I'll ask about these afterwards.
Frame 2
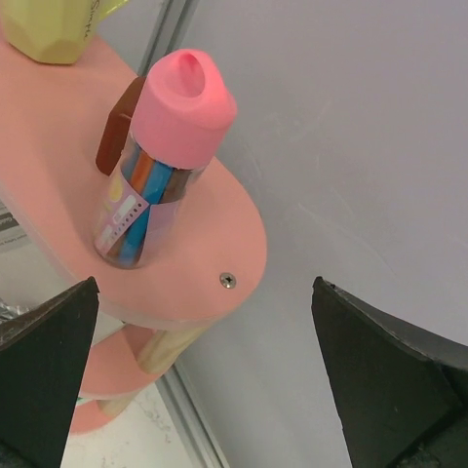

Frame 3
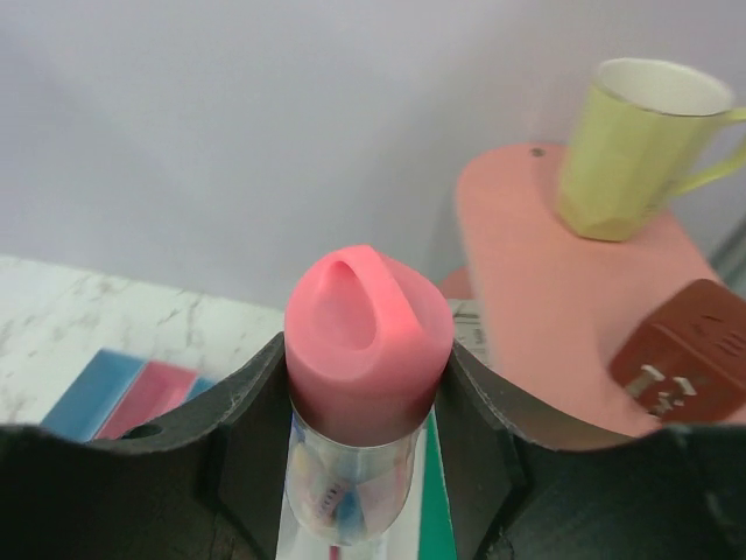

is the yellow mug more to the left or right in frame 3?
right
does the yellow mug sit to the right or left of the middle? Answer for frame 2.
left
